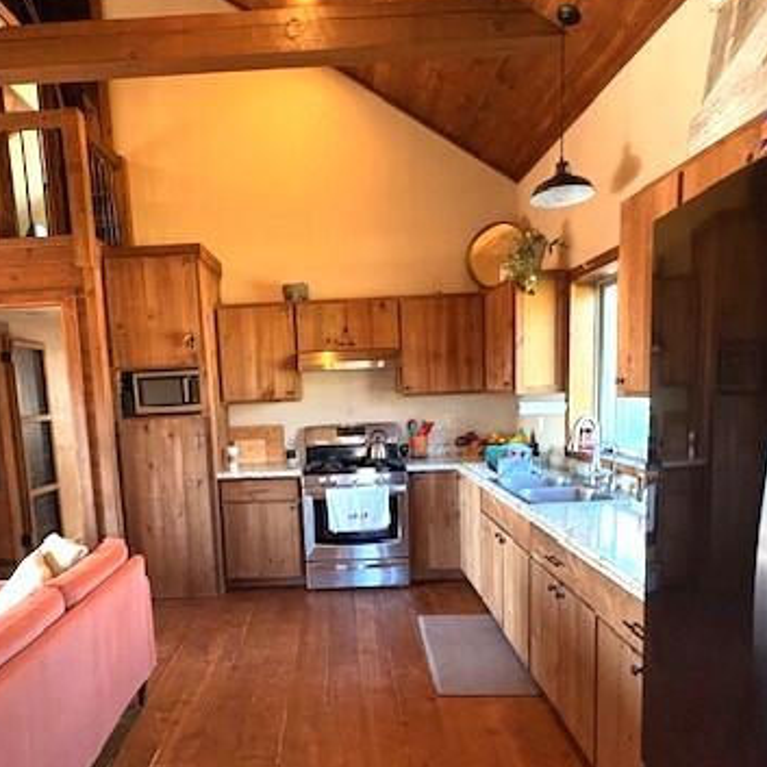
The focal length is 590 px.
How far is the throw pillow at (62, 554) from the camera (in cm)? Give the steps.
Edges: (47, 568), (85, 544)
True span: about 20.0 cm
Span in the image = sqrt((85 - 47)^2 + (568 - 544)^2) = 45 px
Depth = focal length * true span / span in the image = 590 * 20.0 / 45 = 262.2 cm
